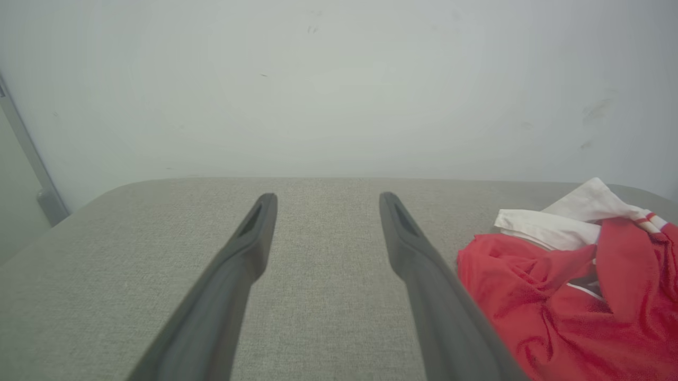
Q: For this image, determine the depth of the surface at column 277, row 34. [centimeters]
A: It's roughly 53.4cm from the lens.
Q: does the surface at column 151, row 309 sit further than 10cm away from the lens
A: Yes
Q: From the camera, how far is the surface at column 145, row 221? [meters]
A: It's 0.348m away.
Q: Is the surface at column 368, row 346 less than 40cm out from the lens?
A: Yes
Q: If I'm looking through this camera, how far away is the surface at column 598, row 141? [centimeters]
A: The camera is 68.2cm from the surface at column 598, row 141.
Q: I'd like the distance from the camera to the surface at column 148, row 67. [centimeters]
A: The surface at column 148, row 67 sits about 54.6cm away.
